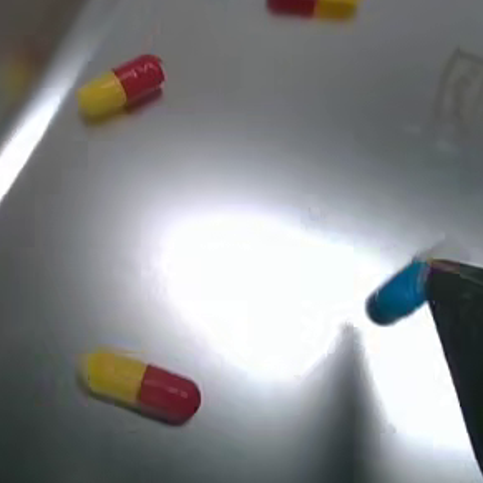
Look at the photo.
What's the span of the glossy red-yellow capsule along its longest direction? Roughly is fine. Approximately 2 cm
